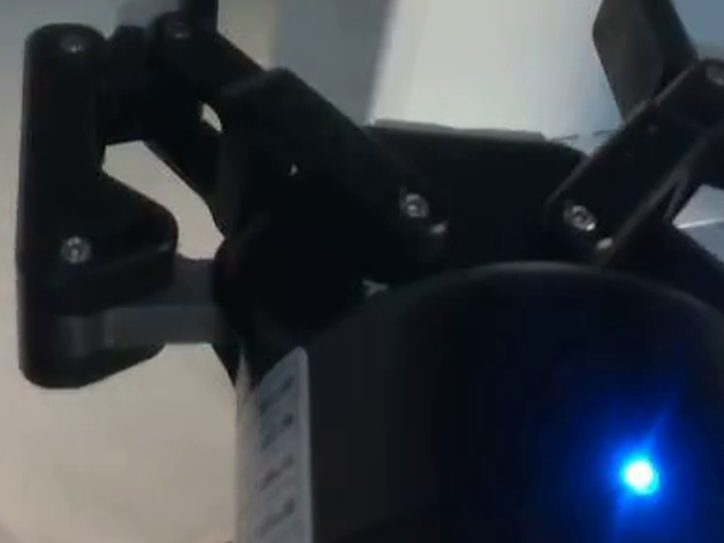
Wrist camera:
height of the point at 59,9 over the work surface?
Approximately 0.0 cm.
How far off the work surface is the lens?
Approximately 43.0 cm.
